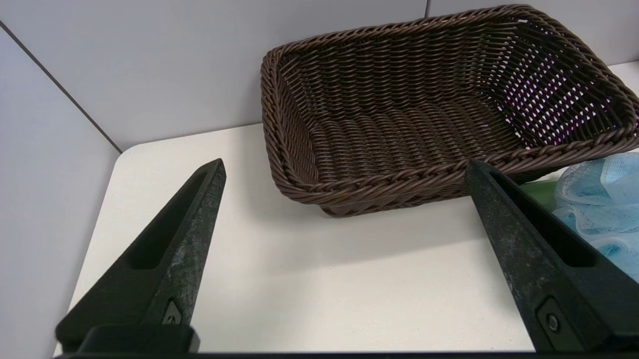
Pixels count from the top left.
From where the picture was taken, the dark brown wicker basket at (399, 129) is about 14.9 inches away.
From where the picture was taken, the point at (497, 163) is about 9.3 inches away.
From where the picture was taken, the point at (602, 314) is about 2.4 inches away.
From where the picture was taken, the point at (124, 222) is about 14.1 inches away.
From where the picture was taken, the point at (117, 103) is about 14.9 inches away.
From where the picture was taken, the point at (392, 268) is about 11.6 inches away.
